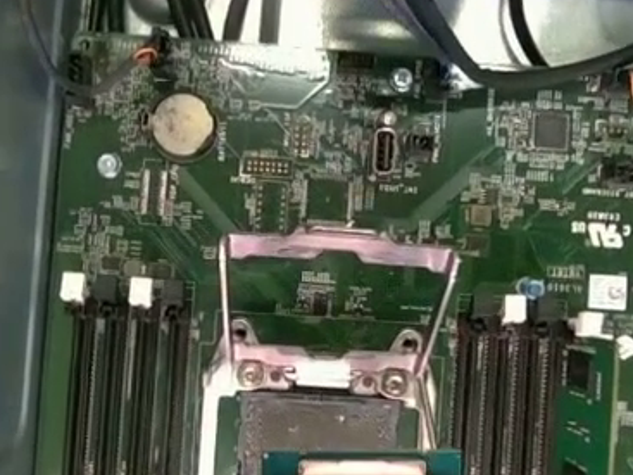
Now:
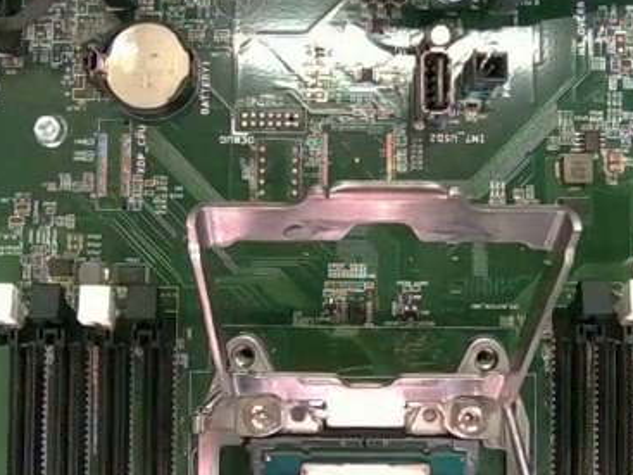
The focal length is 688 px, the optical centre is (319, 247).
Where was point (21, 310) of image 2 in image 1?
[85, 292]
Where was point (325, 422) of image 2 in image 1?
[294, 382]
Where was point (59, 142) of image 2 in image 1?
[115, 173]
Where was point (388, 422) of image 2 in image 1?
[338, 384]
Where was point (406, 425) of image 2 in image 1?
[350, 387]
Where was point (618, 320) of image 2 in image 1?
[499, 321]
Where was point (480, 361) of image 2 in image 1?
[405, 346]
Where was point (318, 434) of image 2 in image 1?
[289, 390]
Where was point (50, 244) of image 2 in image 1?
[104, 246]
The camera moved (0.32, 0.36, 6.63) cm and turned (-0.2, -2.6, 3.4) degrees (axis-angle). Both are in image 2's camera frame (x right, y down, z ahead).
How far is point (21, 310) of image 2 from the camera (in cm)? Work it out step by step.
In image 1: (85, 292)
Lens distortion: small
Without the rotation = (85, 292) rotated by (0.2, 2.6, -3.4) degrees = (122, 302)
Shift in x = 122 - 21 = 101 px
Pixels from centre = 122 - 319 = -197 px
Depth = (focal length * move right - pixels from centre * move ahead) / shift = (688 * 0.32 - (-197) * 6.63) / 101 = (220.16 - (-1306.11)) / 101 = 1526.27 / 101 = 15.1 cm
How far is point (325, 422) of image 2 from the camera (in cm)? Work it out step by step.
In image 1: (294, 382)
Lens distortion: small
Without the rotation = (294, 382) rotated by (0.2, 2.6, -3.4) degrees = (333, 380)
Shift in y = 380 - 422 = -42 px
Pixels from centre = 380 - 247 = 133 px
Depth = (focal length * move down - pixels from centre * move ahead) / shift = (688 * 0.36 - 133 * 6.63) / (-42) = (247.68 - 881.79) / (-42) = -634.11 / (-42) = 15.1 cm
